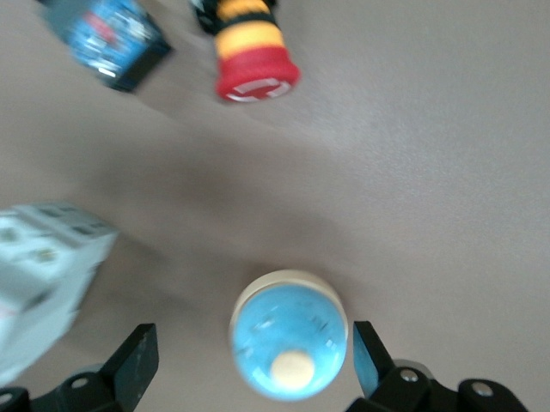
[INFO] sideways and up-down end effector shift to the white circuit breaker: 3.4in left, 1.8in up
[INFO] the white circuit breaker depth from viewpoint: 5.6in
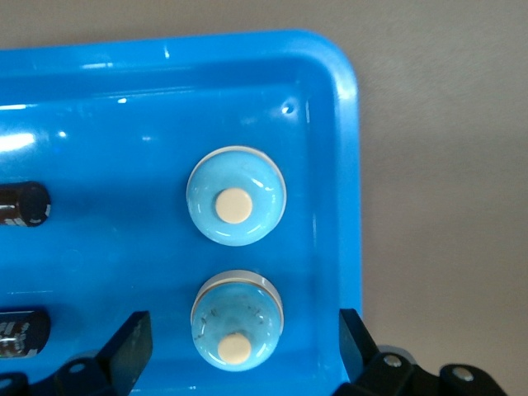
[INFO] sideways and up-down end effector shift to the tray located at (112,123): 3.5in left, 4.1in up
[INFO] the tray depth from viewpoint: 8.2in
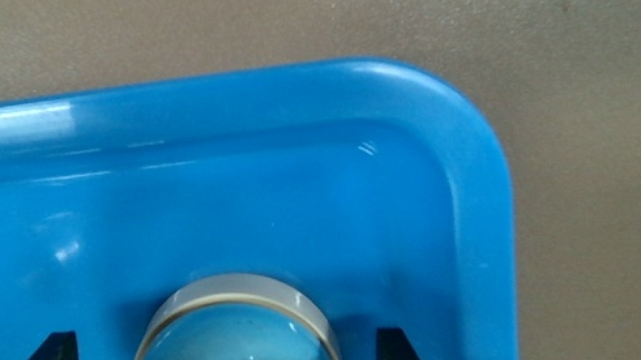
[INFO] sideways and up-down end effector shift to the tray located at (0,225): 2.8in left, 1.5in up
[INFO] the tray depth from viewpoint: 6.2in
